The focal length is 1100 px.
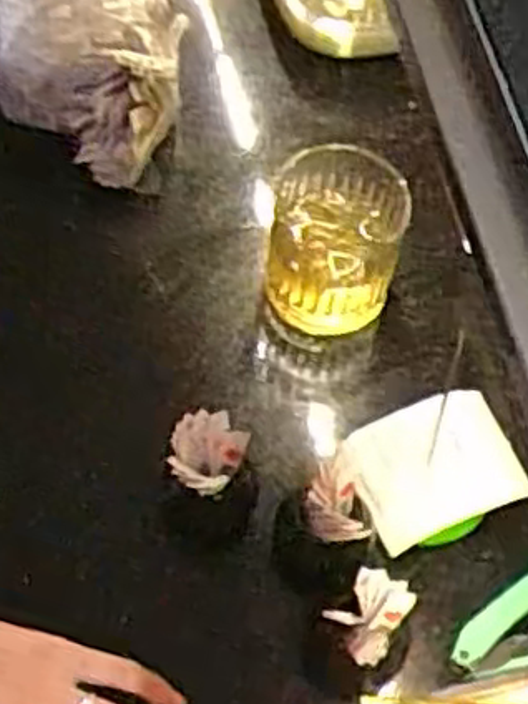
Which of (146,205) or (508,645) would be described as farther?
(146,205)

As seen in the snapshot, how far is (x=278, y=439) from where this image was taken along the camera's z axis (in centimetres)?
67.7

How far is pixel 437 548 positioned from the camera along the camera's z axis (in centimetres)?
65.5

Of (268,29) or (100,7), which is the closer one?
(100,7)

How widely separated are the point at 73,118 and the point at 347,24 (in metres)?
0.201

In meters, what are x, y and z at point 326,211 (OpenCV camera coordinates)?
(0.039, -0.088, 0.685)

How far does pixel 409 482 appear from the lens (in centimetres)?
64.9

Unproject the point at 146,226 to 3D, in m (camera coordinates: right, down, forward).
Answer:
(-0.076, -0.082, 0.723)

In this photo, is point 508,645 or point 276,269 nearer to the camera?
point 508,645

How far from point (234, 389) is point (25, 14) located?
266 millimetres

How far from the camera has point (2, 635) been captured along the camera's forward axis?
501 millimetres

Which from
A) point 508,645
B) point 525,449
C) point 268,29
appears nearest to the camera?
point 508,645

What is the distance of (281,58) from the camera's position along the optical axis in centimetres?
79.1

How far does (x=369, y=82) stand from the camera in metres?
0.776

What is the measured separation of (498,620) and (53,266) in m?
0.349

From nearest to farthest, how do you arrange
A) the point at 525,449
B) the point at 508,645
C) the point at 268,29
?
the point at 508,645
the point at 525,449
the point at 268,29

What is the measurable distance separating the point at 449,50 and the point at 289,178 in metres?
0.278

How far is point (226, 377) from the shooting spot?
70.0 cm

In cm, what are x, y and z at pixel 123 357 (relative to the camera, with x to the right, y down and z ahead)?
(-8.8, 0.3, 70.4)

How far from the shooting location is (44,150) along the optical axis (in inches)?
28.14

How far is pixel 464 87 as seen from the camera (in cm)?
41.1

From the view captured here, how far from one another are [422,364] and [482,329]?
46 mm

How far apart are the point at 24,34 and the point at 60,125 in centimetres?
5.9
